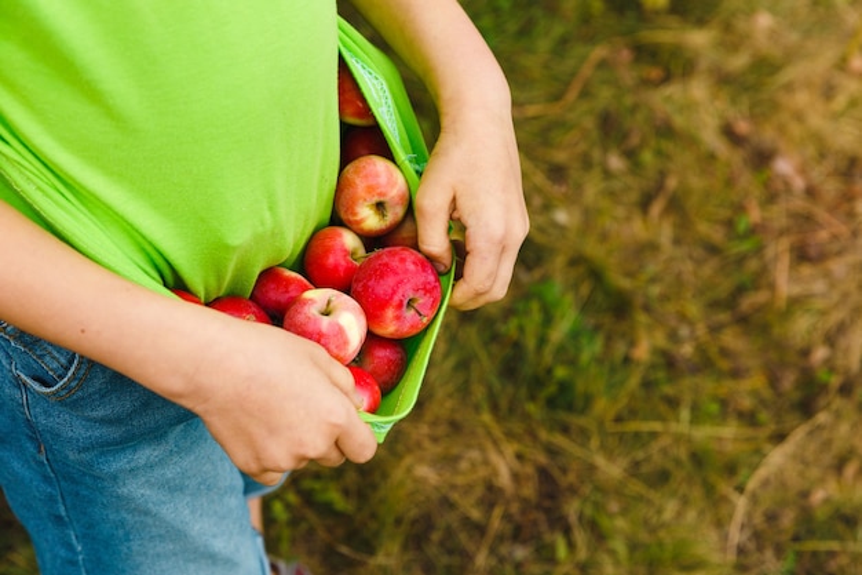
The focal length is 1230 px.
(1) I'm curious how wide the red apple at (397,291) is. Measure in inches.
Solution: 2.4 inches
(2) What's the camera depth reading for the red apple at (397,291) (inches)?
Solution: 31.4 inches
